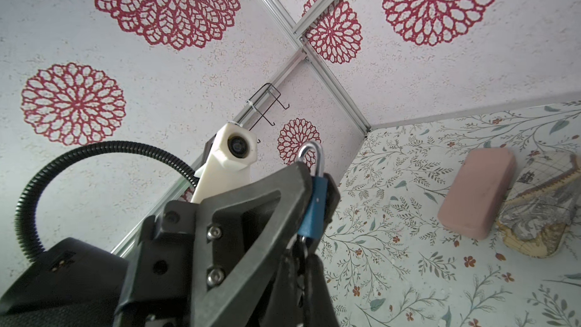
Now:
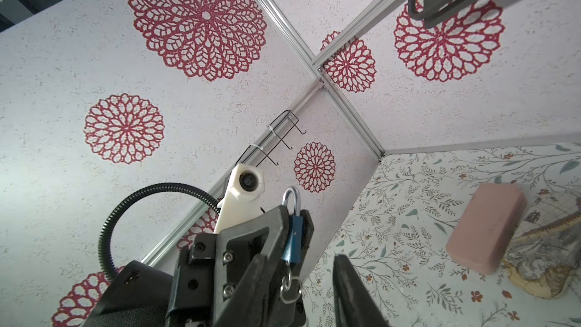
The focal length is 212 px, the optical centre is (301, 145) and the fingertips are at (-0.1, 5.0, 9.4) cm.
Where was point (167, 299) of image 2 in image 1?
[118, 289]
